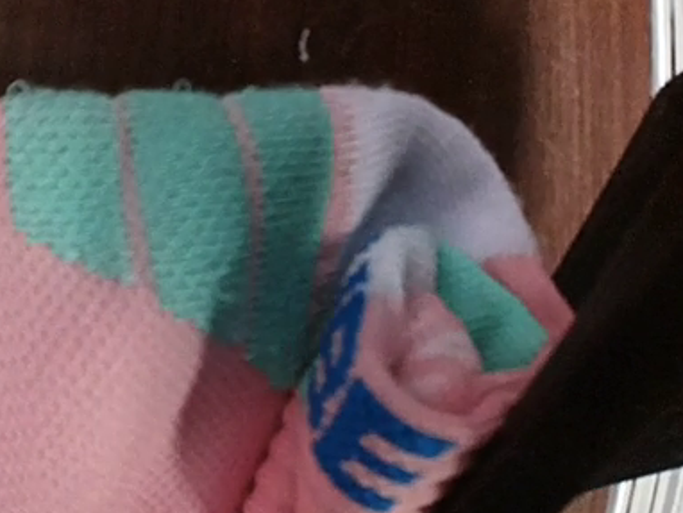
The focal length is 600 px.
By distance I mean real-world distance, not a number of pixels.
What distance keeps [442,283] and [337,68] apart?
3.9 cm

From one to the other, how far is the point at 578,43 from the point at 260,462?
0.127m

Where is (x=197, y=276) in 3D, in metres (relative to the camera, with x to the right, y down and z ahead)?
(-0.016, 0.002, 0.065)

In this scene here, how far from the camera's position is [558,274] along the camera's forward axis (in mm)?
92

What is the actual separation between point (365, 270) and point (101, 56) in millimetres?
43

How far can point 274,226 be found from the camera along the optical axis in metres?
0.069

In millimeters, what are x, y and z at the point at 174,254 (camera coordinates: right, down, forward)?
(-18, 0, 63)

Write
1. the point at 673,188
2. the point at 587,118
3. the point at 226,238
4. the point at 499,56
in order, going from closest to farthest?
the point at 673,188, the point at 226,238, the point at 499,56, the point at 587,118

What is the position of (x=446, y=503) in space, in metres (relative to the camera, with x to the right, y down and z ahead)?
(0.011, 0.027, 0.062)

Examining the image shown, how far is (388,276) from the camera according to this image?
7.1cm

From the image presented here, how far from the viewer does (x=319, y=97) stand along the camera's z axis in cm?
7.3

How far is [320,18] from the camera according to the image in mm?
90

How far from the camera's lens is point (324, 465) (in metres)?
0.065

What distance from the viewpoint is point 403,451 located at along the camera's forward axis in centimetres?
5.9

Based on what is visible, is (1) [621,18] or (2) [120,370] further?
(1) [621,18]

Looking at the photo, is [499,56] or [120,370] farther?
[499,56]

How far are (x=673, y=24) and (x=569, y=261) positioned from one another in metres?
0.151

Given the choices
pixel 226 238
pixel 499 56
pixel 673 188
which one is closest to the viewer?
pixel 673 188

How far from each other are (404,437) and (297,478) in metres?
0.018

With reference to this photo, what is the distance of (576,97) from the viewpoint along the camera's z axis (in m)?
0.142

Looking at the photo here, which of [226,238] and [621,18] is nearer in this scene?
[226,238]

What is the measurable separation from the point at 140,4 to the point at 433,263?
5.2cm

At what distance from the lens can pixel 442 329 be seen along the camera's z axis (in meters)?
0.070
